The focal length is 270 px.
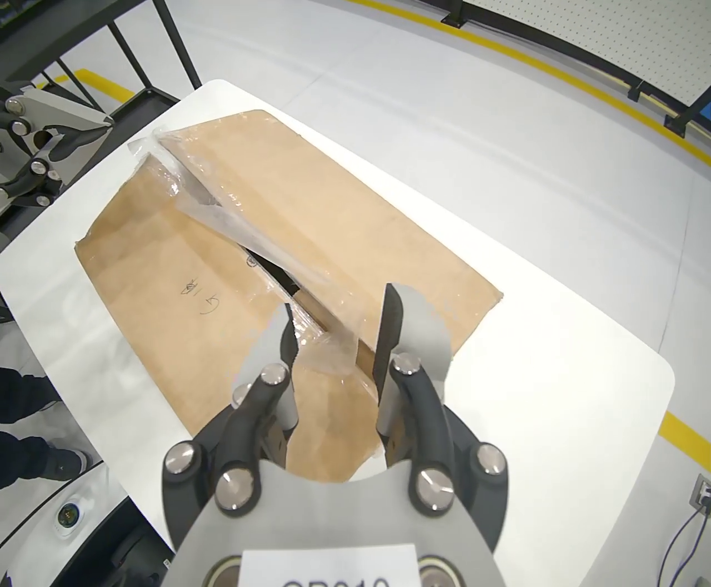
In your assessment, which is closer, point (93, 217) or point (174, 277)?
point (174, 277)

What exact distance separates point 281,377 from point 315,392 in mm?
108

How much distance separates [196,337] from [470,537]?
0.202m

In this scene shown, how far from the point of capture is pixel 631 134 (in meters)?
1.342

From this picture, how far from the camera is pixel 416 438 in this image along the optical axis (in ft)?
0.219

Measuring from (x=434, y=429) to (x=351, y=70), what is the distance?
1925 mm

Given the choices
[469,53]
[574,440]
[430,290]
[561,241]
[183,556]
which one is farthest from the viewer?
[469,53]

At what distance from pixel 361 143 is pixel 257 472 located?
1.436m

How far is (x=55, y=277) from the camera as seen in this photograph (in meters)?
0.400

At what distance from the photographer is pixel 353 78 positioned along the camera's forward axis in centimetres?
144.4

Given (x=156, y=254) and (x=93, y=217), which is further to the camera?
(x=93, y=217)

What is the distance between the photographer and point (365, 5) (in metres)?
1.720

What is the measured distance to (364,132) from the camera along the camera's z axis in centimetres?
129.9

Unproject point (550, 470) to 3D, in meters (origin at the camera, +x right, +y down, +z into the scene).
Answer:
(0.239, 0.209, 0.313)

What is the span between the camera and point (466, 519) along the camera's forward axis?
0.055 metres

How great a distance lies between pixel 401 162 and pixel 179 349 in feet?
4.201

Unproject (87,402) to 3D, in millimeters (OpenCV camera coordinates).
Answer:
(-349, 140, 341)

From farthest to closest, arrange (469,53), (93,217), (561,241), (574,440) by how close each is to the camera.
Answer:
1. (469,53)
2. (561,241)
3. (93,217)
4. (574,440)

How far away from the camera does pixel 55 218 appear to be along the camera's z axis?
0.441 meters

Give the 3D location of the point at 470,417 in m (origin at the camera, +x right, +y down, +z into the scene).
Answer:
(0.148, 0.152, 0.334)

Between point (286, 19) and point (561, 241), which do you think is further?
point (286, 19)

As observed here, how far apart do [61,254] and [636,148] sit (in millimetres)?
2315

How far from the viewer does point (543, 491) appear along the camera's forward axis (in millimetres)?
306
